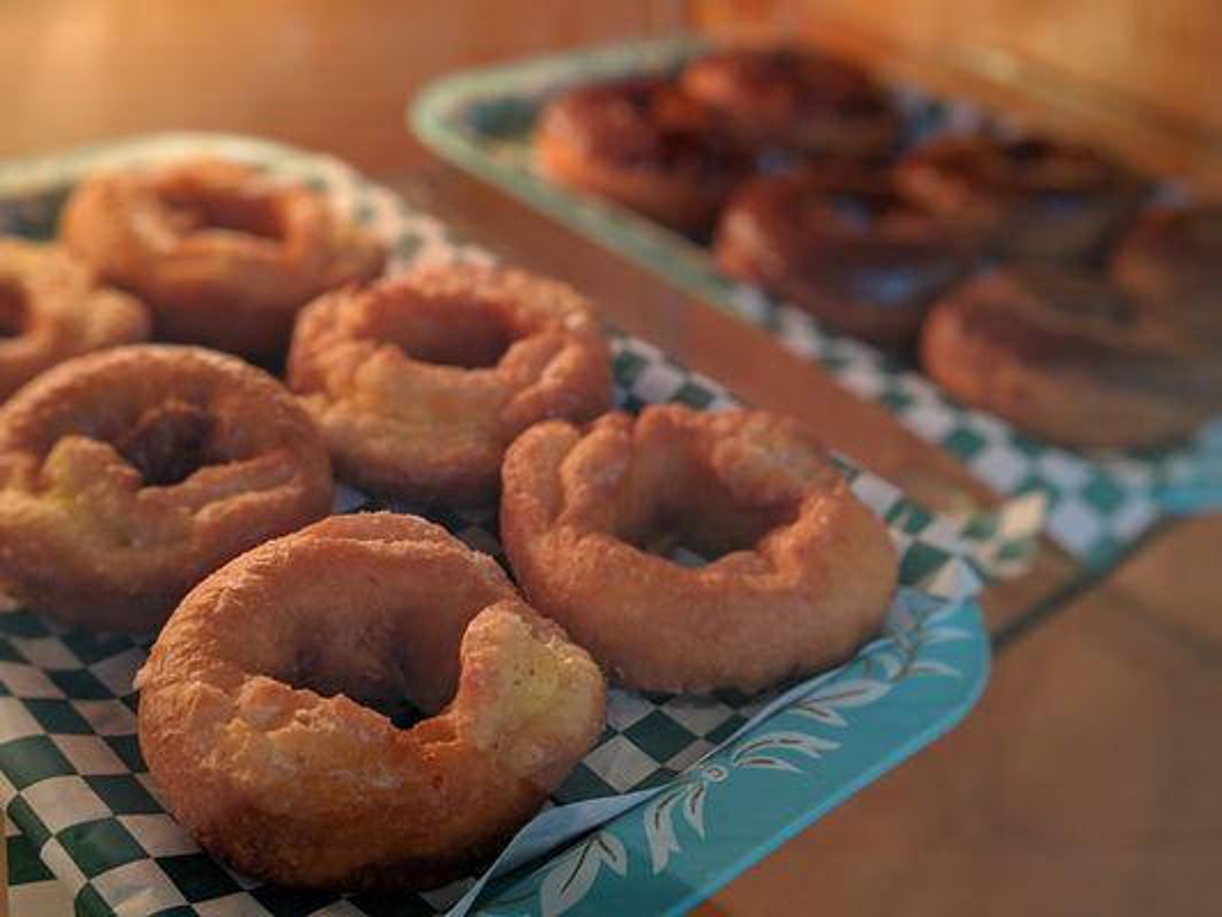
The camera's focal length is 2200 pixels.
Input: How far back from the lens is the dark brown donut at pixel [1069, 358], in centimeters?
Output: 62.6 centimeters
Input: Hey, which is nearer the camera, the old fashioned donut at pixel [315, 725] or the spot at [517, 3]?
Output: the old fashioned donut at pixel [315, 725]
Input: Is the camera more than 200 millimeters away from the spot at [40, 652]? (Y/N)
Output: Y
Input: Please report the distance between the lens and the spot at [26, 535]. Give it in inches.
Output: 17.7 inches
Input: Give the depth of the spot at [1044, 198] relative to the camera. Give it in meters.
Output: 0.725 meters
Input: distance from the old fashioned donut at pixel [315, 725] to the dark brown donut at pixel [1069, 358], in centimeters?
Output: 30.3 centimeters
